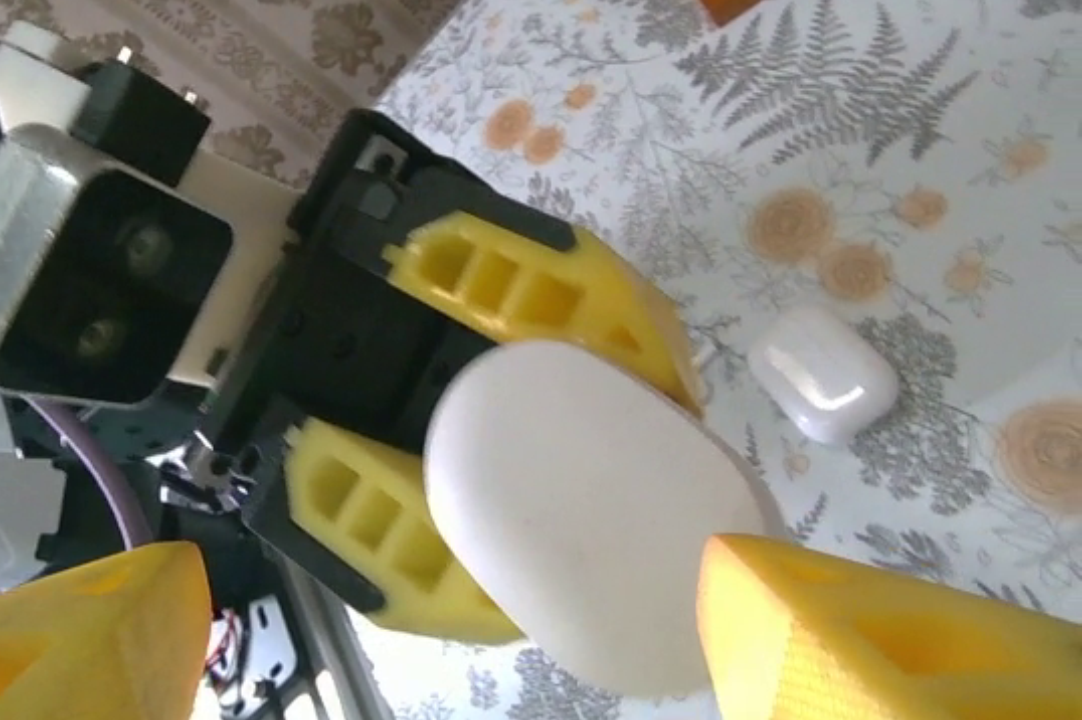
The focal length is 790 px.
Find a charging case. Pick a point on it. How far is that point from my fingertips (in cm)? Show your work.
Where the fingertips would meet: pixel (454, 576), depth ≈ 9.3 cm
Charging case: pixel (821, 379), depth ≈ 32.5 cm
Ahead = object depth - fingertip depth = 32.5 - 9.3 = 23.2 cm
Right of the fingertips ≈ 15.6 cm
Down from the fingertips ≈ 0.7 cm
Distance = √(ahead² + right² + down²) = √(23.2² + 15.6² + 0.7²) = 28.0 cm
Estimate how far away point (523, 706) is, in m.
0.367
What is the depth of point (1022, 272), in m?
0.313
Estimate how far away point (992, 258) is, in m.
0.322
